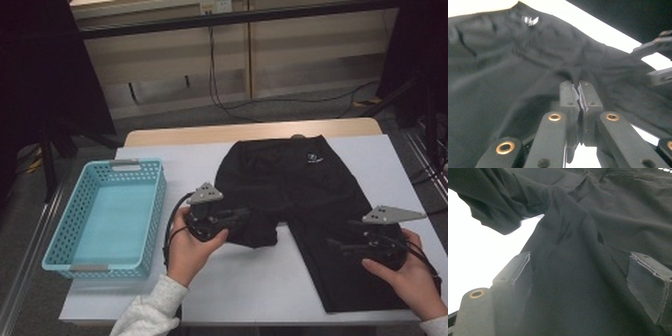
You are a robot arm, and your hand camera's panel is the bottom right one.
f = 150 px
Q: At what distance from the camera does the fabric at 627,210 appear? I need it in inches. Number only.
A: 8.0
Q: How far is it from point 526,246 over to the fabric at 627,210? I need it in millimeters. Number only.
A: 142
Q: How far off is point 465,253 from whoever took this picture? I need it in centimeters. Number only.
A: 19.9
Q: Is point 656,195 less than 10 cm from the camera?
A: No
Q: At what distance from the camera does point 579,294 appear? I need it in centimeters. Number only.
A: 14.8
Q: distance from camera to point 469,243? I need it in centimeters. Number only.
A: 20.9
